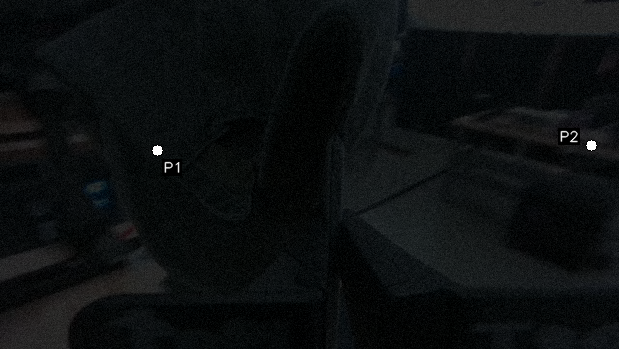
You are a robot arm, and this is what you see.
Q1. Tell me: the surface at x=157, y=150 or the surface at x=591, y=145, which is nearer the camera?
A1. The surface at x=157, y=150.

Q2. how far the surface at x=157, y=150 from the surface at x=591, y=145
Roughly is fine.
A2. Approximately 288 centimeters.

